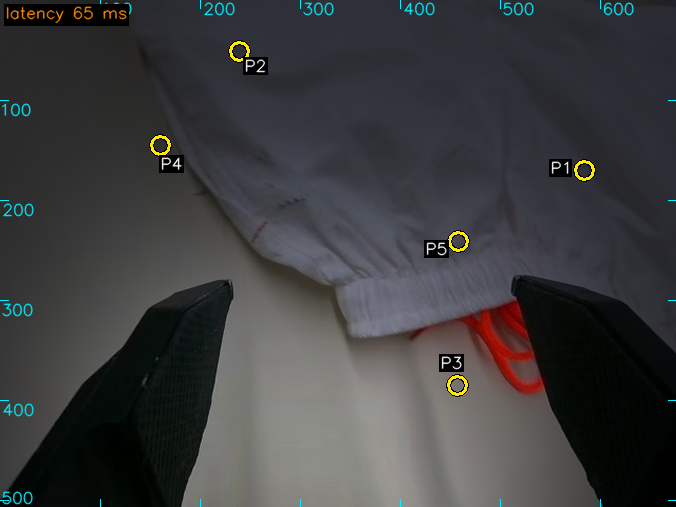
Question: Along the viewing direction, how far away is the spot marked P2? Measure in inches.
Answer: 8.8

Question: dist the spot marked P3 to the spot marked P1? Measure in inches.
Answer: 7.6

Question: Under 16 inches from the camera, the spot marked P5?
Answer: Yes.

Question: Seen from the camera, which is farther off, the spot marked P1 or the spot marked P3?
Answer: spot marked P1

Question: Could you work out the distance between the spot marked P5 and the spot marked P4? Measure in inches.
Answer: 6.2

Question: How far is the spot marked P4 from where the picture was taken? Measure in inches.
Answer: 7.8

